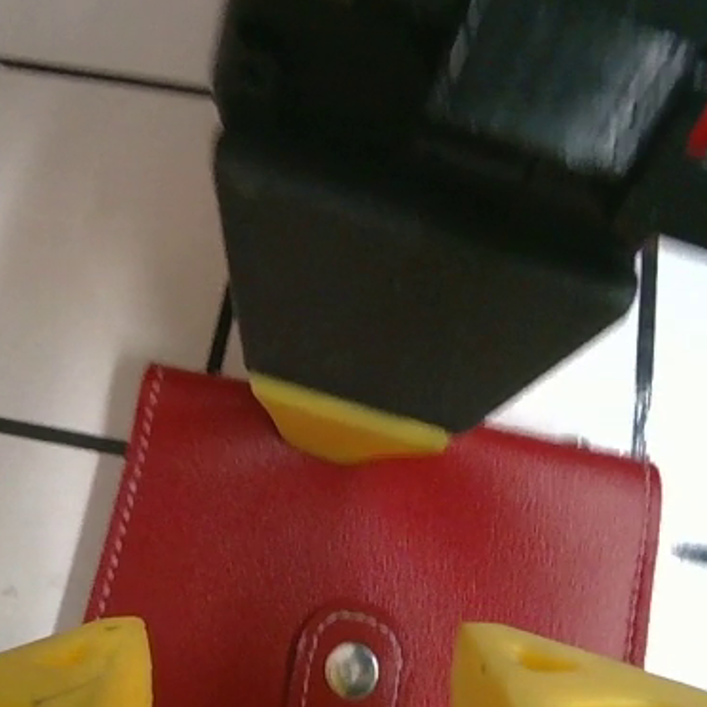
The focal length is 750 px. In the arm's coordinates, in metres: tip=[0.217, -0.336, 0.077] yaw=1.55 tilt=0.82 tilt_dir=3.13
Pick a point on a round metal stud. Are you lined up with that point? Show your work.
Round metal stud: pixel (352, 666)
Where the gripper would land, going straight down: (301, 660)
Gap right in the picture ≈ 0.009 m
Gap up in the picture ≈ -0.001 m
Picture right, in the arm's axes = (cos(yaw), sin(yaw)) = (cos(1.55), sin(1.55)) = (0.021, 1.000)
Picture up, in the arm's axes = (-sin(yaw), cos(yaw)) = (-1.000, 0.021)
Move = gap right * picture right + gap up * picture up = 0.009 * (0.021, 1.000) + (-0.001) * (-1.000, 0.021) = (0.001, 0.009) m
Target = tip + move = (0.217, -0.336) + (0.001, 0.009) = (0.218, -0.327) m
Length of the move = sqrt(0.001^2 + 0.009^2) = 0.009 m
Lined up (within 0.02 m)? 0.009 < 0.02, so yes
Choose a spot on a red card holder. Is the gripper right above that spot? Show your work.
Red card holder: pixel (259, 555)
Where the gripper would land, going straight down: (301, 660)
Gap right in the picture ≈ -0.008 m
Gap up in the picture ≈ 0.019 m
Picture right, in the arm's axes = (cos(yaw), sin(yaw)) = (cos(1.55), sin(1.55)) = (0.021, 1.000)
Picture up, in the arm's axes = (-sin(yaw), cos(yaw)) = (-1.000, 0.021)
Move = gap right * picture right + gap up * picture up = -0.008 * (0.021, 1.000) + 0.019 * (-1.000, 0.021) = (-0.019, -0.008) m
Target = tip + move = (0.217, -0.336) + (-0.019, -0.008) = (0.198, -0.344) m
Length of the move = sqrt((-0.019)^2 + (-0.008)^2) = 0.021 m
Lined up (within 0.02 m)? 0.021 >= 0.02, so no
